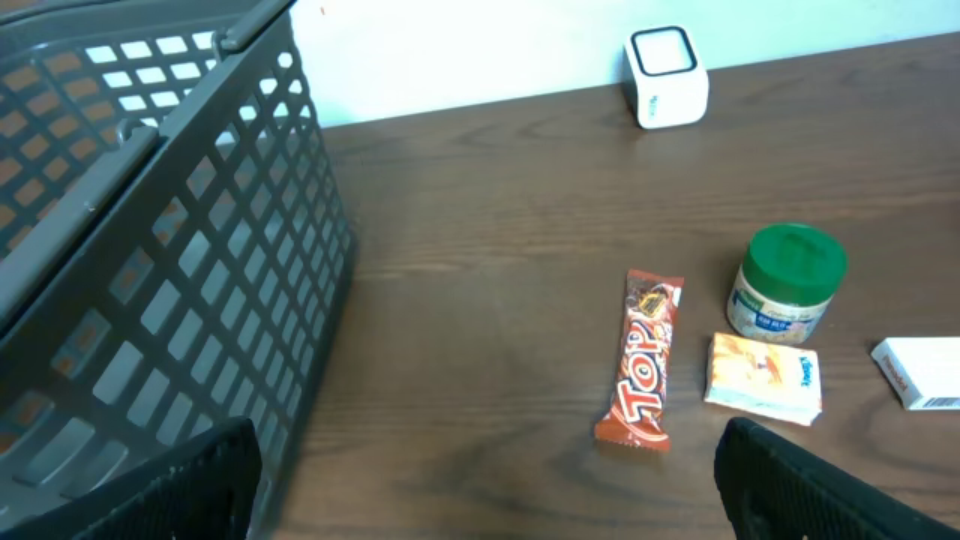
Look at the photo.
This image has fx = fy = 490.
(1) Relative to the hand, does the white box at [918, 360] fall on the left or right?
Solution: Right
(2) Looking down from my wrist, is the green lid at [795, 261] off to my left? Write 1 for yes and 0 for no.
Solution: 0
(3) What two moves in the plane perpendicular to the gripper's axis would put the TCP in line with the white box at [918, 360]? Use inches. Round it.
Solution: Right by 13 inches / down by 6 inches
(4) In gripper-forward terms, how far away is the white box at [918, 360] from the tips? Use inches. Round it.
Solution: About 9 inches
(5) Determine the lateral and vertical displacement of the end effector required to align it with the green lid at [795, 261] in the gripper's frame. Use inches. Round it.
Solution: Right by 9 inches / down by 3 inches
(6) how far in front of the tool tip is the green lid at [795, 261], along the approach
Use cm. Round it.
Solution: About 26 centimeters
